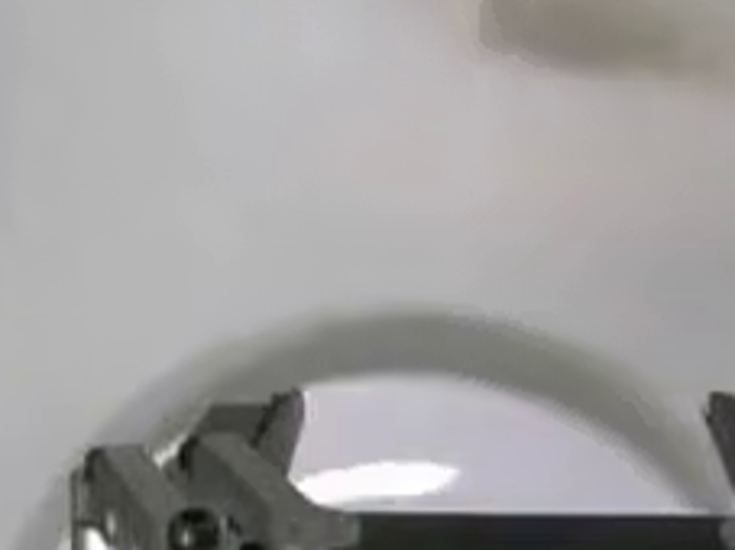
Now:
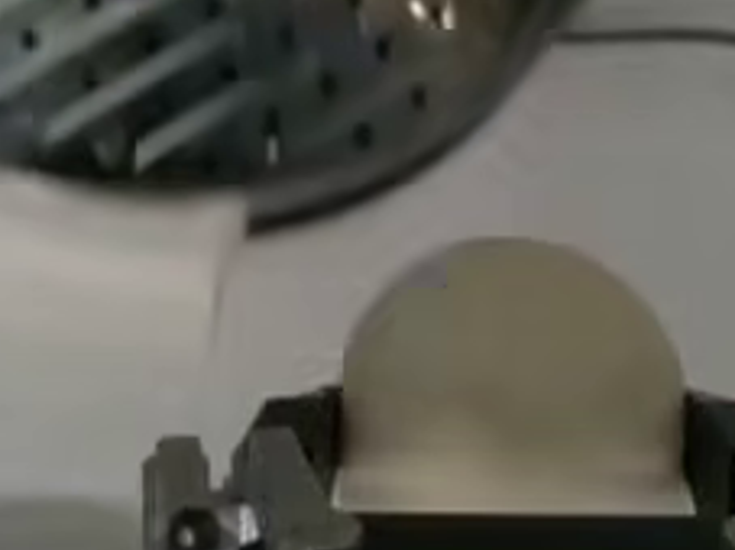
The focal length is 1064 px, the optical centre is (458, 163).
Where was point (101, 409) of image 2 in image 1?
[508, 226]
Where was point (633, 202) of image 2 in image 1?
out of view
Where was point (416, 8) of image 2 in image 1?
out of view
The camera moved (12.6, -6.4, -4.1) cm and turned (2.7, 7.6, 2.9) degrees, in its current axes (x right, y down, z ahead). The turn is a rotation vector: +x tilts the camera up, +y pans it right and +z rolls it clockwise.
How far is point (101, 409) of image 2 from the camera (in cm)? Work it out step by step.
Match in image 1: (508, 226)
Lens distortion: small
With the camera's turn undone = (508, 226) rotated by (-2.7, -7.6, -2.9) degrees = (371, 278)
Parallax in x = 371 - 101 = 270 px
Pixels from centre = 371 - 458 = -87 px
Depth = (focal length · move right - pixels from centre · move ahead) / parallax = (1064 · 12.6 - (-87) · (-4.1)) / 270 = (13406.4 - 356.7) / 270 = 13049.7 / 270 = 48.3 cm
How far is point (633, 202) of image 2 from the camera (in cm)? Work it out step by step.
Match in image 1: out of view, so can't triangulate
Estimated depth ≈ 55.0 cm
